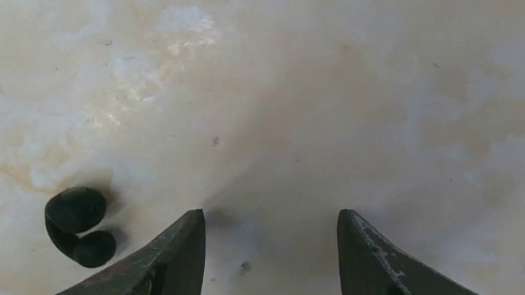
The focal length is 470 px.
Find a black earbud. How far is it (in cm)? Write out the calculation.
Position in the image: (76, 208)
Edges: (70, 189), (88, 267)
Size in the image = √((88 − 70)² + (267 − 189)²) = 80 px
Real size ≈ 2.7 cm
Depth = focal length × real size / size in the image = 470 × 2.7 / 80 = 15.9 cm
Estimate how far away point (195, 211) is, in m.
0.14
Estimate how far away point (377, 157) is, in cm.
14.7
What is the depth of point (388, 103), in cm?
14.3
